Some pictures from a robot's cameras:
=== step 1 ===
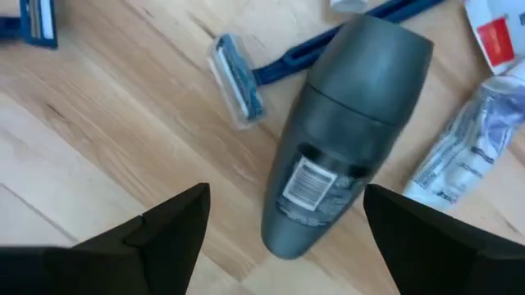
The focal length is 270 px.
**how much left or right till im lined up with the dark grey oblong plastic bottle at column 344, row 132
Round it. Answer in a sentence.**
Relative to the jaws, the side-to-side position of the dark grey oblong plastic bottle at column 344, row 132 is 2 cm right.

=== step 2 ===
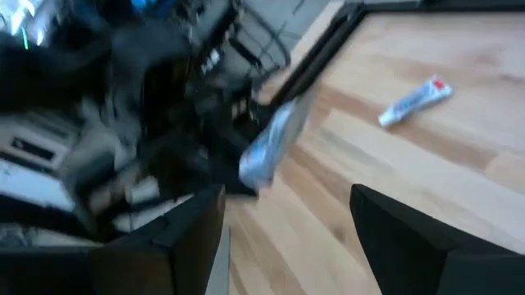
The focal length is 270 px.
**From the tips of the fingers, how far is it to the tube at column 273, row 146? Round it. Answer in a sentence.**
Measured from the fingertips, the tube at column 273, row 146 is 5 cm away.

